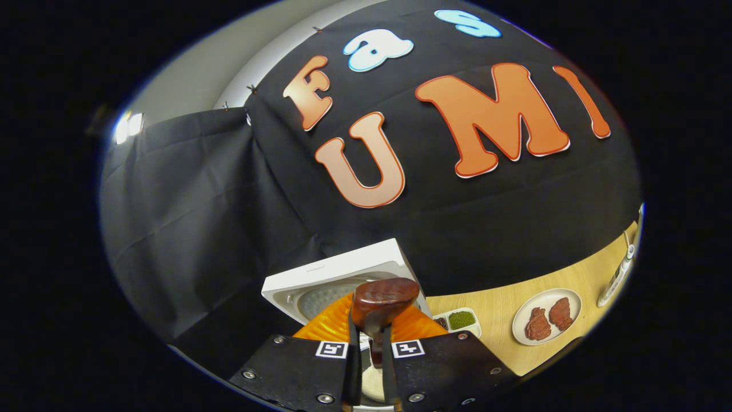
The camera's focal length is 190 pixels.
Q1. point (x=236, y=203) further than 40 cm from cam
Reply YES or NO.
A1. YES.

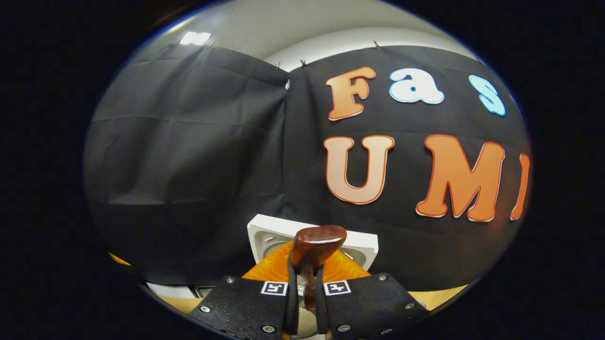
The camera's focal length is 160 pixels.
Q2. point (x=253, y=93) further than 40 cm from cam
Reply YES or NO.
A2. YES.

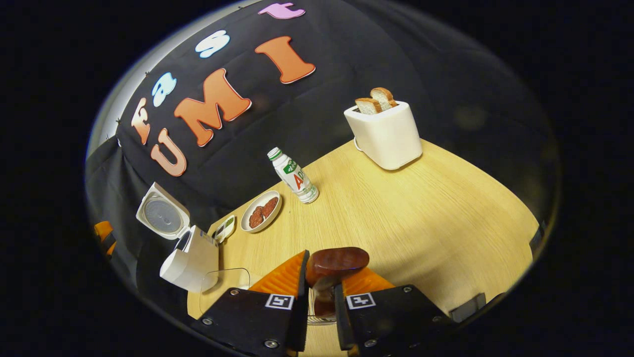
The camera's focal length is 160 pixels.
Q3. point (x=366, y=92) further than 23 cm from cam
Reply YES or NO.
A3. YES.

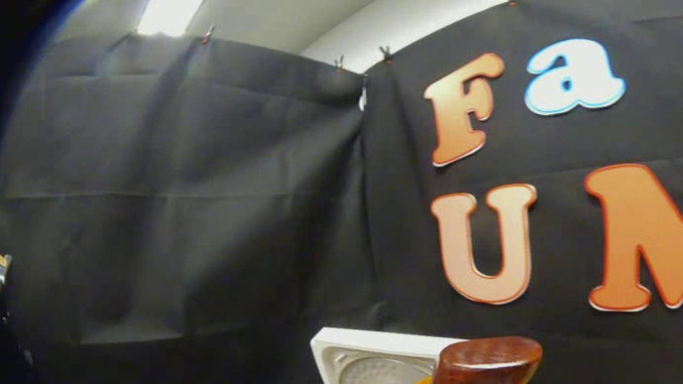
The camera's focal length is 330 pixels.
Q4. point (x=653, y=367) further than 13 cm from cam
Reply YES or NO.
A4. YES.

